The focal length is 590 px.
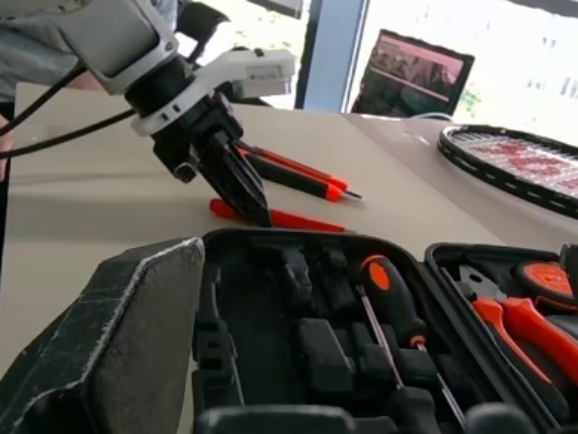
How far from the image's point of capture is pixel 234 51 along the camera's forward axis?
39.4 centimetres

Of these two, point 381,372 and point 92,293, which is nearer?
point 92,293

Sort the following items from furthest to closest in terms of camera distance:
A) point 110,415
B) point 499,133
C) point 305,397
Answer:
1. point 499,133
2. point 305,397
3. point 110,415

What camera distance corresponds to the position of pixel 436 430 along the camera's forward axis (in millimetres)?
243

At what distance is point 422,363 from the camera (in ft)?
0.932

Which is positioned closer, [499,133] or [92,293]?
[92,293]

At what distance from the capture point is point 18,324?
29.5 centimetres

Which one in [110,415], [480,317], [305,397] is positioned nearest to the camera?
[110,415]

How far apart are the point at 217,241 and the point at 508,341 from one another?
0.176 m

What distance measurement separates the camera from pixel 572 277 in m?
0.096

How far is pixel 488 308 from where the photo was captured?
33.0cm

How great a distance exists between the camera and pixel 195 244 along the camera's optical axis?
102 millimetres

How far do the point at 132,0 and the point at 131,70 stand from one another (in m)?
0.041

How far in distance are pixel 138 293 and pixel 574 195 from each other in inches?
21.59

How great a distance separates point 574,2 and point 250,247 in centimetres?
71.0

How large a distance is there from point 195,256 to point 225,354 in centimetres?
17.2

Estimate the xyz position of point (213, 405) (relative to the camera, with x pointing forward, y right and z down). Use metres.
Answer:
(0.239, -0.030, 0.076)

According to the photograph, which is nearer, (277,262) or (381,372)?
(381,372)

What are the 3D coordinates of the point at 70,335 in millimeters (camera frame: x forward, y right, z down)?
(65, -23, 13)

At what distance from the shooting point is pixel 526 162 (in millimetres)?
623

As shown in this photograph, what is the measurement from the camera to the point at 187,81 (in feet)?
1.273

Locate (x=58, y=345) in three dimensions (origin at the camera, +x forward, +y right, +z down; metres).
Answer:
(0.064, -0.024, 0.014)

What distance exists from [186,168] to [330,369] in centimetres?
19.8
